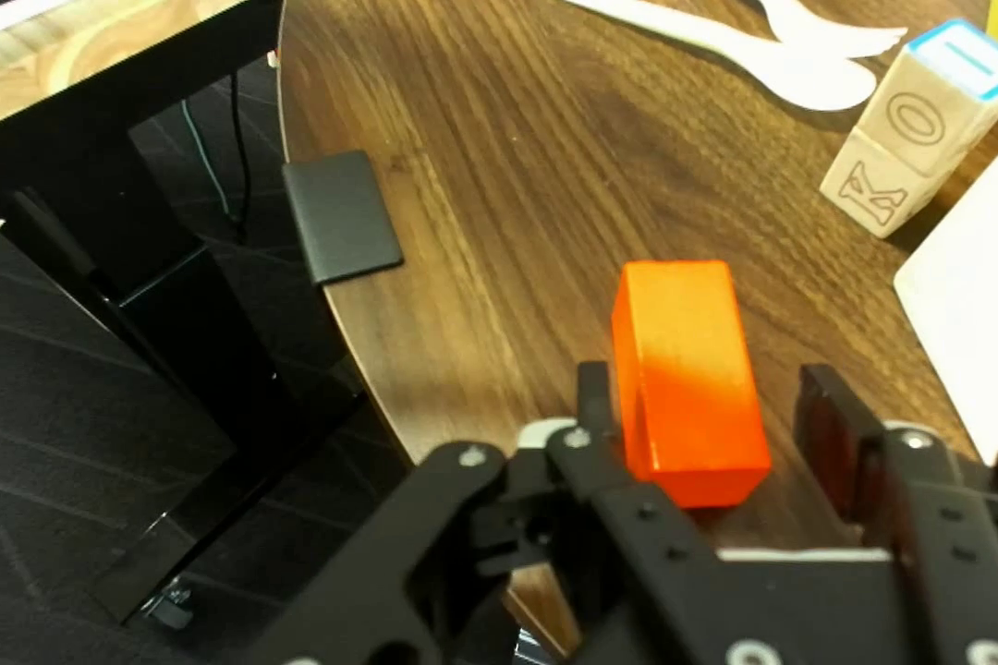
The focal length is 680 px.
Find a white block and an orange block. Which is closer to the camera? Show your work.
White block: pixel (927, 126), depth ≈ 20.4 cm
Orange block: pixel (684, 343), depth ≈ 17.1 cm
Compare the depths: 17.1 < 20.4
Closer: orange block
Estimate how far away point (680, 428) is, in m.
0.16
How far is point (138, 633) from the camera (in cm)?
104.4
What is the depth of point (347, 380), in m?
1.19
